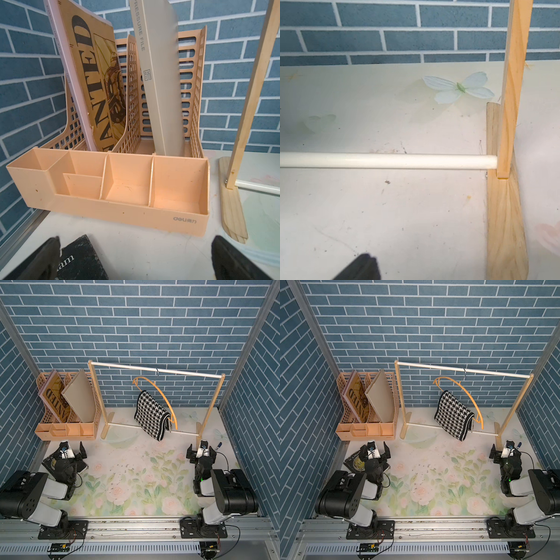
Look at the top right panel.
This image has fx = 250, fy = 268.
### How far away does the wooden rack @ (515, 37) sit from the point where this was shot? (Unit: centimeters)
Approx. 15.9 cm.

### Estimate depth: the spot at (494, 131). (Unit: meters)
Approx. 0.301 m.

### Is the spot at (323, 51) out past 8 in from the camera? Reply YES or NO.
YES.

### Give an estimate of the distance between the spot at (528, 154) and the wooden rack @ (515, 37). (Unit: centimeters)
Approx. 15.6 cm.

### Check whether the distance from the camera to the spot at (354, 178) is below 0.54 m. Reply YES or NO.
YES.

